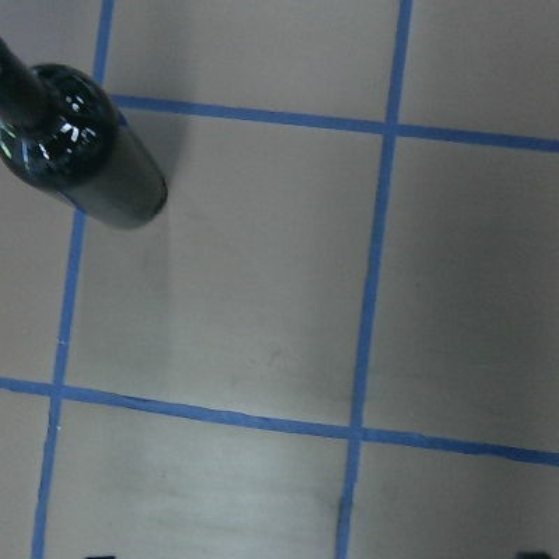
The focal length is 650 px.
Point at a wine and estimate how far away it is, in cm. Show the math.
Position in the image: (63, 139)
Opposite edges: (1, 156), (98, 87)
Apparent size = √((98 - 1)² + (156 - 87)²) = 119 px
True size ≈ 6.8 cm
Depth = focal length · true size / apparent size = 650 · 6.8 / 119 = 37.1 cm
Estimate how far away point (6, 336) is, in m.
0.53
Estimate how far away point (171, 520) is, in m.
0.52
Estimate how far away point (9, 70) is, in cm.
29.1
